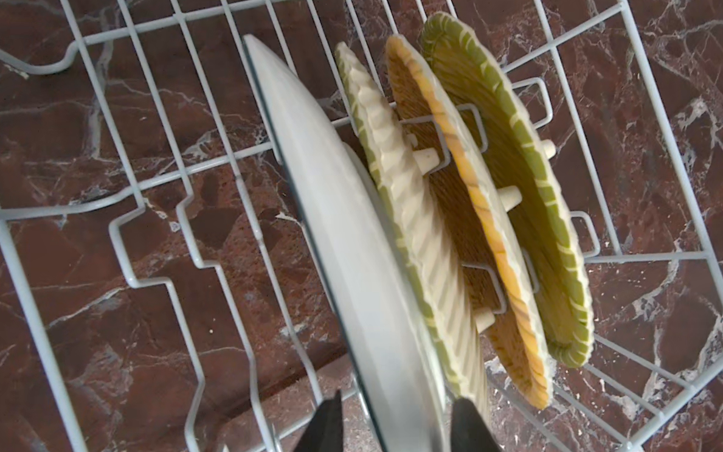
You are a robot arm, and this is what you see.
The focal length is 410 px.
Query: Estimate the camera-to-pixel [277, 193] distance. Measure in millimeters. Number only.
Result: 272
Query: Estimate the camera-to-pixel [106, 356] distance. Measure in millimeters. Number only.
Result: 246
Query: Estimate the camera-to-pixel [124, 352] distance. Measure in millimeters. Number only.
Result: 248
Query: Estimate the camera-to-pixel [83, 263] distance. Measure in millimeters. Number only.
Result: 243
